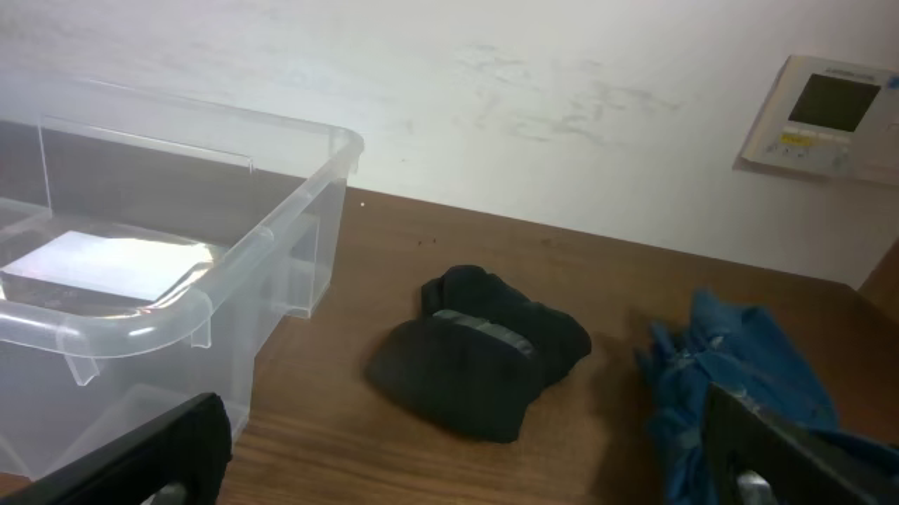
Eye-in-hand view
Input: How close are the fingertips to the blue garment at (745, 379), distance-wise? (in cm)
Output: About 29.1 centimetres
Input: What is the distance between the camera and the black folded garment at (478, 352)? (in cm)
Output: About 30.8 centimetres
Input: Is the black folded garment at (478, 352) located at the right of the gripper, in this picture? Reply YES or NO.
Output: YES
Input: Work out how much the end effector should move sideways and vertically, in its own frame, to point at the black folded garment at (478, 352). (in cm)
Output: Right: 2.1 centimetres, then down: 11.9 centimetres
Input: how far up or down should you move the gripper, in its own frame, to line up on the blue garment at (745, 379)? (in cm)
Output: Down: 13.1 centimetres
